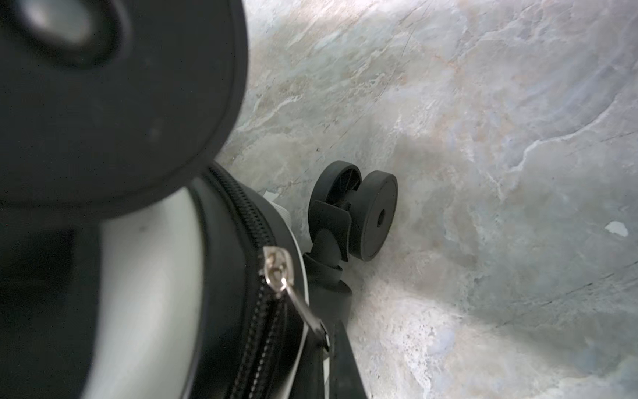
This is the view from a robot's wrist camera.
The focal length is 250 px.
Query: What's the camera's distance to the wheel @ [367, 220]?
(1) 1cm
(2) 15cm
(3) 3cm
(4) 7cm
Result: 2
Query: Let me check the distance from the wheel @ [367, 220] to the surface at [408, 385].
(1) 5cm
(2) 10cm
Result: 2
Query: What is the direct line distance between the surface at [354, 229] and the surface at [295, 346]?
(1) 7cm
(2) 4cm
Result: 1
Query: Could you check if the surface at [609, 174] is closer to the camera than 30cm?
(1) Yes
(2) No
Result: 1
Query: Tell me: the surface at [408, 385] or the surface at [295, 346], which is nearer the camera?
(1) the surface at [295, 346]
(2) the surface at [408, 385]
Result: 1
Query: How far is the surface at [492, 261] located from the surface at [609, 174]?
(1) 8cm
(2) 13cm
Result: 1
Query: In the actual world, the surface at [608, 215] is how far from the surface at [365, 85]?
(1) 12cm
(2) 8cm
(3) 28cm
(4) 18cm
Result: 4
